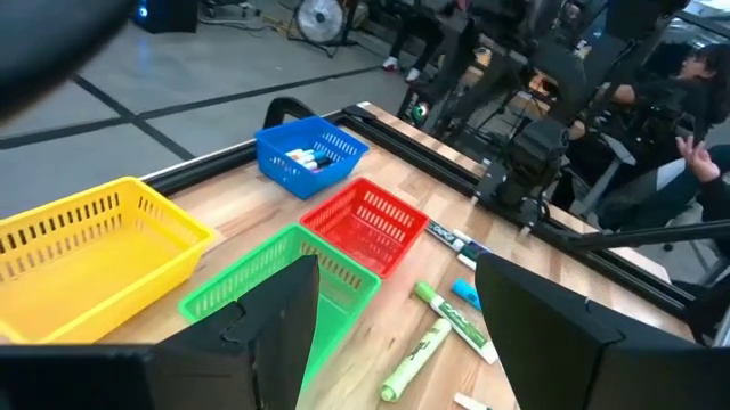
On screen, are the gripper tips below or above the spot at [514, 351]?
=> The gripper tips appear above the spot at [514, 351] in the frame.
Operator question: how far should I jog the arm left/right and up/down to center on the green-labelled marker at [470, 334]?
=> Lining the jaws up with the green-labelled marker at [470, 334] requires a translation of 10.5 cm to the right and 21.8 cm down.
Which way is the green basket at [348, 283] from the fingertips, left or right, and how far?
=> To line the gripper up with the green basket at [348, 283], it needs to move 3.1 cm to the left.
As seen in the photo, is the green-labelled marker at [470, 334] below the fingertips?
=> Yes.
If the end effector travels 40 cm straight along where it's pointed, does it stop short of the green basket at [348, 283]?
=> no
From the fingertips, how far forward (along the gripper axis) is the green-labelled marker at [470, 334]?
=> The along-axis distance from the fingertips to the green-labelled marker at [470, 334] works out to 24.4 cm.
